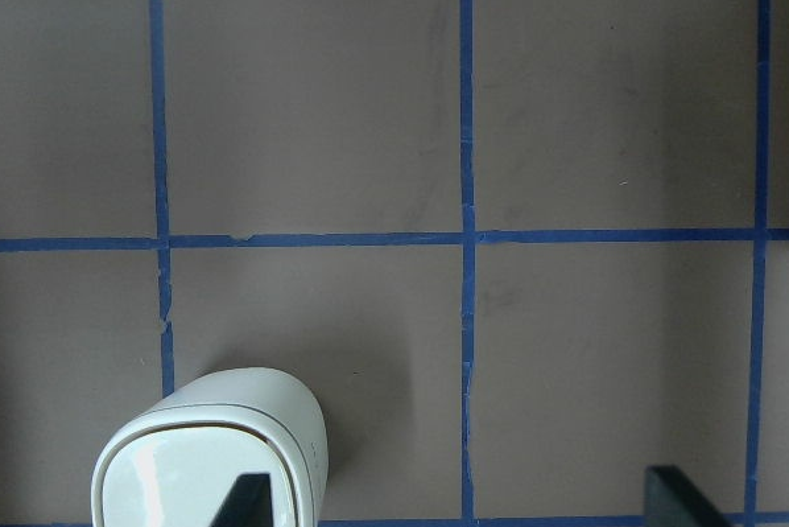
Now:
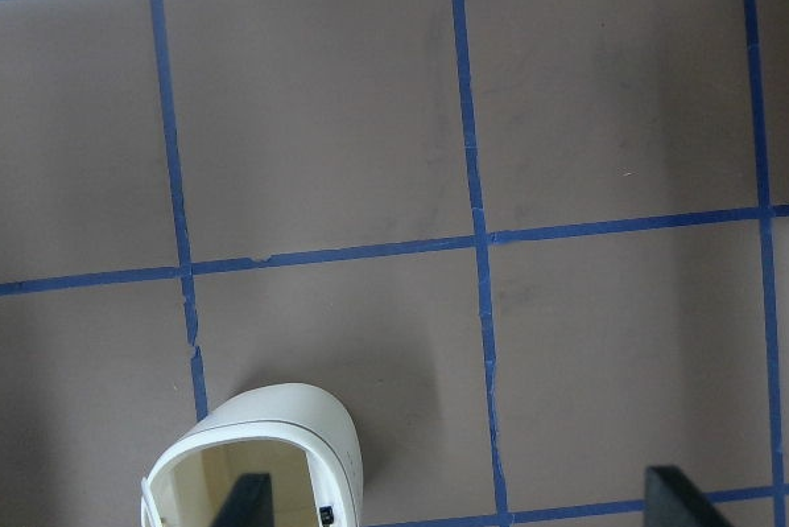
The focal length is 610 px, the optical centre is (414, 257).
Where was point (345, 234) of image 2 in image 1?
[330, 219]
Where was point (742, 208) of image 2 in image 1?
[737, 227]
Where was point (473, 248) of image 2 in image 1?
[460, 246]
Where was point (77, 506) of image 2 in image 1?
[31, 475]
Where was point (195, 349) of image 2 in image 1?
[167, 324]
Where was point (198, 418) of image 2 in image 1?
[163, 395]
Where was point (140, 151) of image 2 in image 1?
[126, 115]
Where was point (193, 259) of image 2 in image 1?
[171, 232]
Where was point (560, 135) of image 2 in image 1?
[559, 137]
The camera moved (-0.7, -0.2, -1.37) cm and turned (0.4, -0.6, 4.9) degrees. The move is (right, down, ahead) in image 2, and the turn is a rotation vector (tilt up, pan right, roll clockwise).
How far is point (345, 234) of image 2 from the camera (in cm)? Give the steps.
In image 1: (330, 219)
Lens distortion: small
Corrected for the turn = (330, 219) rotated by (-0.4, 0.6, -4.9) degrees = (334, 230)
Disparity in x = 334 − 345 = -11 px
Pixels from centre = 334 − 414 = -80 px
Depth = (focal length × move right − pixels from centre × move ahead) ÷ disparity = (610 × (-0.7) − (-80) × (-1.37)) ÷ (-11) = (-427 − 109.6) ÷ (-11) = -536.6 ÷ (-11) = 48.8 cm
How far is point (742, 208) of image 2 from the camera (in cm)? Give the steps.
In image 1: (737, 227)
Lens distortion: small
Corrected for the turn = (737, 227) rotated by (-0.4, 0.6, -4.9) degrees = (741, 203)
Disparity in y = 203 − 208 = -5 px, too small to triangulate
Depth ≈ 49.9 cm
